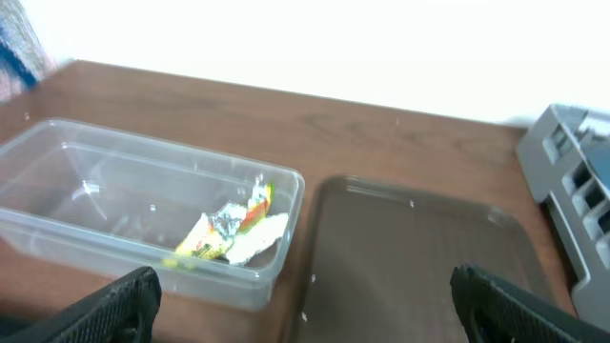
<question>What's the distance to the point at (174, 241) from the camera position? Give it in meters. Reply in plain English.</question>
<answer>The distance between the lens and the point at (174, 241) is 0.372m.</answer>
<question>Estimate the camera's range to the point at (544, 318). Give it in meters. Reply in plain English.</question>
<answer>In this image, the depth of the point at (544, 318) is roughly 0.062m.</answer>
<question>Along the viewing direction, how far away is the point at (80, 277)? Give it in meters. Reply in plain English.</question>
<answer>In camera coordinates, the point at (80, 277) has a depth of 0.332m.</answer>
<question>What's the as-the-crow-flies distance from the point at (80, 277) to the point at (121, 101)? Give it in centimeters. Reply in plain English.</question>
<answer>Measured in 3D, the distance from the point at (80, 277) to the point at (121, 101) is 36.4cm.</answer>
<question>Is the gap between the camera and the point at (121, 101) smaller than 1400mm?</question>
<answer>yep</answer>
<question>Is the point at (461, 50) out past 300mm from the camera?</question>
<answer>yep</answer>
